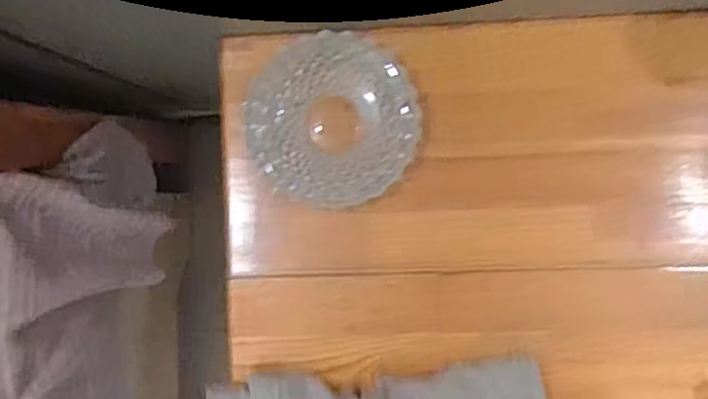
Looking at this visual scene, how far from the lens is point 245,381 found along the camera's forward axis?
51.6 cm

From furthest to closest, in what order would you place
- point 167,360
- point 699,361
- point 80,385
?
point 167,360 → point 80,385 → point 699,361

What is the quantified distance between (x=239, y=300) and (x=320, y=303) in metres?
0.062

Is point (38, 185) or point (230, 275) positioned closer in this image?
point (230, 275)

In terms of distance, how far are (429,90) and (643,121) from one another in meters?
0.161

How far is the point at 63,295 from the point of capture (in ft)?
2.105

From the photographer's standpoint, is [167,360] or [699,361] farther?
[167,360]

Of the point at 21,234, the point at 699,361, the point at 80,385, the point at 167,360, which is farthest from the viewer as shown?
the point at 167,360

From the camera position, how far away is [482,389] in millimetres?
502

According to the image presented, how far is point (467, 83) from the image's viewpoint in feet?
1.703

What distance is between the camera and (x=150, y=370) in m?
0.949

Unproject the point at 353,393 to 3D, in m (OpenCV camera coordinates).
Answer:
(0.000, 0.145, 0.511)

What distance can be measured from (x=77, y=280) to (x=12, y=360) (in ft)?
0.297

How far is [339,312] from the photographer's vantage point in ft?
1.683

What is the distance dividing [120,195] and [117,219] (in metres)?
0.066

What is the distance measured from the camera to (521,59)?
1.691 ft

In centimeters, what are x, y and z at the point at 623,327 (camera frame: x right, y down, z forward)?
(20.4, 9.7, 51.7)

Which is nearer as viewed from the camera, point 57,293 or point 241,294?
point 241,294

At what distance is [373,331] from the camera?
0.512 metres

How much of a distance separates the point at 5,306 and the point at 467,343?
405mm

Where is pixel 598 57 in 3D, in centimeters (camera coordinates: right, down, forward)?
(18.1, -10.4, 50.4)

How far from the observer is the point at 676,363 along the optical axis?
509 mm

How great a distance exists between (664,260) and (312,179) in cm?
26.7
